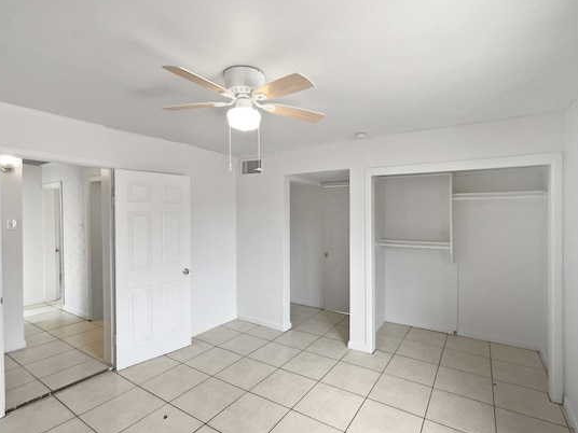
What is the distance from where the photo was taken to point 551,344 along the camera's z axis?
7.62ft

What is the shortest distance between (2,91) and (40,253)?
4.10 meters

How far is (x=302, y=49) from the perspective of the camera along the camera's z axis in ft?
5.14

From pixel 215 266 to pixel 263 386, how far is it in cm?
186

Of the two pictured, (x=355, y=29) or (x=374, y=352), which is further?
(x=374, y=352)

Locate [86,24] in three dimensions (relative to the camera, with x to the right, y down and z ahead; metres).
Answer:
(-0.92, -0.88, 1.41)

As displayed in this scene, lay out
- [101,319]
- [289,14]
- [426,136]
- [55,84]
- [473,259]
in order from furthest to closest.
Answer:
[101,319] → [473,259] → [426,136] → [55,84] → [289,14]

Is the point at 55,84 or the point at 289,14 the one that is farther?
the point at 55,84

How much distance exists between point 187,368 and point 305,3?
3.21 metres

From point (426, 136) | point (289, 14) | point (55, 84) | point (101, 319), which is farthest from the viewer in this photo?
point (101, 319)

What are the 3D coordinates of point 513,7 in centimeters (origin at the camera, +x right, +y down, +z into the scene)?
(96, -89, 122)

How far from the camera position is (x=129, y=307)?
3061mm

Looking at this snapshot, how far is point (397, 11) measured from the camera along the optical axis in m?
1.27

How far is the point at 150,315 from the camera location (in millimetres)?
3215

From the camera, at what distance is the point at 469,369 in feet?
9.24

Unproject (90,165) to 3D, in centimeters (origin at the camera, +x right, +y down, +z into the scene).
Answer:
(-193, -49, 292)

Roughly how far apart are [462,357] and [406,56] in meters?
3.14

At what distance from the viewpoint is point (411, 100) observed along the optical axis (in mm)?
2231

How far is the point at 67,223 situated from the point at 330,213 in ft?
13.9

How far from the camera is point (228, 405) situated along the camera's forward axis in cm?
237

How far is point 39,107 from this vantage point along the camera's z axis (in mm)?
2482

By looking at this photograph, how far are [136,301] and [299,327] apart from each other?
6.94ft

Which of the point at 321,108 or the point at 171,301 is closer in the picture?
the point at 321,108
